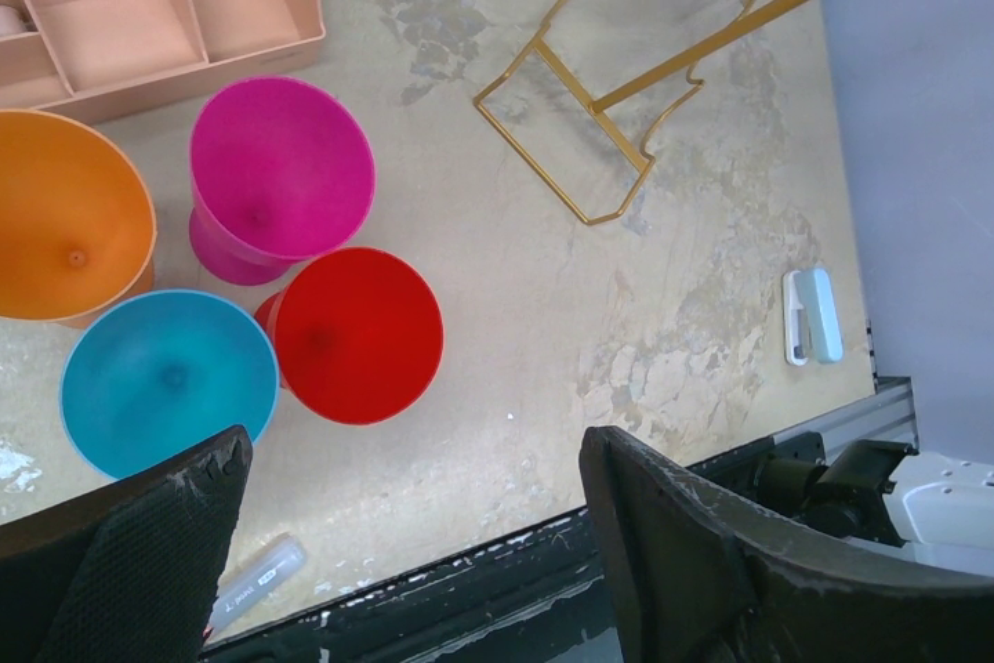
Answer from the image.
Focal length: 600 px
(1) Moving the orange cup located at (21, 206) horizontally to reach the blue cup located at (171, 372): right or left?
A. right
B. left
Solution: A.
(2) Which way, up or down in the image, would the blue cup located at (171, 372) have to slide to end up at the orange cup located at (21, 206)?
A. down
B. up
Solution: B.
(3) Would the gripper's fingertips stop short of the blue cup located at (171, 372) on a forward move of 200 mm?
A. No
B. Yes
Solution: A.
